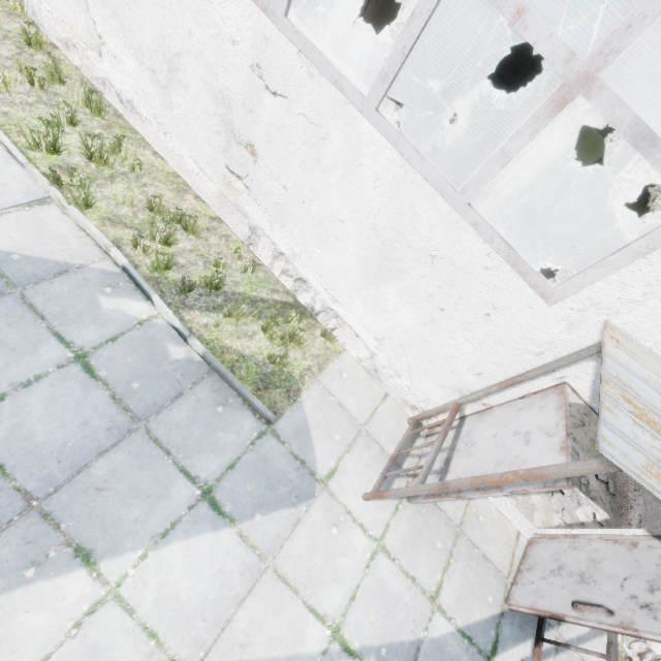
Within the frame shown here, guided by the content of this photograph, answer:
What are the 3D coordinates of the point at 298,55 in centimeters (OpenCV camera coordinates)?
(-32, -279, 335)

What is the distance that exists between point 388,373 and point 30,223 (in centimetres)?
502

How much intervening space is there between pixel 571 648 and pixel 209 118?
8104mm

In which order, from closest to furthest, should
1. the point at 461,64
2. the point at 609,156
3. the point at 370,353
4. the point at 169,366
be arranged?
the point at 169,366
the point at 370,353
the point at 609,156
the point at 461,64

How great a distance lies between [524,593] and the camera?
441 cm

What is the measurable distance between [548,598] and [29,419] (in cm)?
621

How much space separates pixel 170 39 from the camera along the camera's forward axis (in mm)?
4129

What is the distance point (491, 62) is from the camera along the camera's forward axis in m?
12.9

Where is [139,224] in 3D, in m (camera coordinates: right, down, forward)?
(-2.68, -1.49, 4.66)

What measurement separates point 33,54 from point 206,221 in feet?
12.1

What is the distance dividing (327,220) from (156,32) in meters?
3.23

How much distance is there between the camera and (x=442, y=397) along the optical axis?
468 cm

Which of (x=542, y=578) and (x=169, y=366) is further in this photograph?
(x=542, y=578)

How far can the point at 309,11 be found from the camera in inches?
446

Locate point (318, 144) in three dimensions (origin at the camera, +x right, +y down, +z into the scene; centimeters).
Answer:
(-13, -211, 373)

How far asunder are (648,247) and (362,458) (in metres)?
3.74

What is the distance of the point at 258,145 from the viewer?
4.21 meters

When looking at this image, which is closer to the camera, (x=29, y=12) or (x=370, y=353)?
(x=370, y=353)

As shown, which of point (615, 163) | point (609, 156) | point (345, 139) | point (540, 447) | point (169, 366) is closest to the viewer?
point (540, 447)

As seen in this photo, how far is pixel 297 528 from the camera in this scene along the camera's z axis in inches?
149

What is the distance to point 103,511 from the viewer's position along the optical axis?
309cm

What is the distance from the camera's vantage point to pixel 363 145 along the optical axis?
3.45m

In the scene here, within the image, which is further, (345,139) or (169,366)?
(169,366)
